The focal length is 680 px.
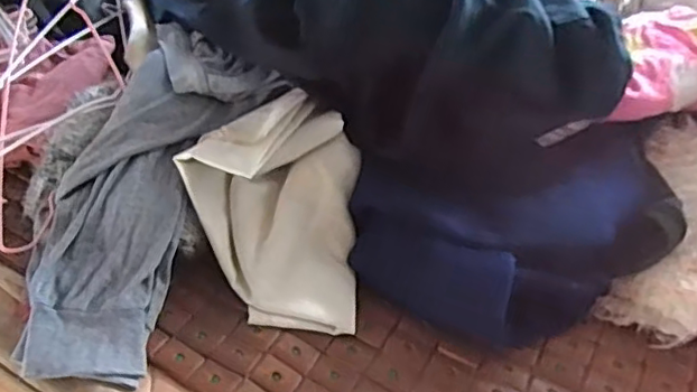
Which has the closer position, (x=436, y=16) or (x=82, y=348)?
(x=82, y=348)

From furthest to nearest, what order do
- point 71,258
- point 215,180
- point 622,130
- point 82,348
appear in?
1. point 622,130
2. point 215,180
3. point 71,258
4. point 82,348

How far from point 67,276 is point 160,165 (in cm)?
13.9

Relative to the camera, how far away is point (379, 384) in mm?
568

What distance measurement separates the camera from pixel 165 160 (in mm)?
629

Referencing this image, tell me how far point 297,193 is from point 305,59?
126mm

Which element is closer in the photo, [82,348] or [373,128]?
[82,348]

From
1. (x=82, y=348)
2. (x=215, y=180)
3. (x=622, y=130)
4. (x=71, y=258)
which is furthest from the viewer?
(x=622, y=130)

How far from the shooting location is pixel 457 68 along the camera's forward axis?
0.69 meters

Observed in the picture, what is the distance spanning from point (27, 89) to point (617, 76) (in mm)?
572

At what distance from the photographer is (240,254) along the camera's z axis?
2.018 ft

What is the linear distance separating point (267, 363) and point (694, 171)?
0.44 m

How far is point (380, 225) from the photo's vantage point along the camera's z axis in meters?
0.64

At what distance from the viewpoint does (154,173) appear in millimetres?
618

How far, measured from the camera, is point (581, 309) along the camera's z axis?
65.2 centimetres

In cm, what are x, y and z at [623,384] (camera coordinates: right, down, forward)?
(21.7, 15.7, 61.7)

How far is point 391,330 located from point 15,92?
458mm

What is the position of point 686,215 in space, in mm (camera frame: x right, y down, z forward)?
(291, 21, 698)

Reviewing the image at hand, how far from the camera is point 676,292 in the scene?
0.65 m

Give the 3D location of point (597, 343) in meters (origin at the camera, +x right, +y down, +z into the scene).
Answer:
(0.207, 0.130, 0.648)

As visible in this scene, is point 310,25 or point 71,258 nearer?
point 71,258

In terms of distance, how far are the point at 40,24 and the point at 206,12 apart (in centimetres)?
19.3

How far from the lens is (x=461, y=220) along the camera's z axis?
2.138 feet
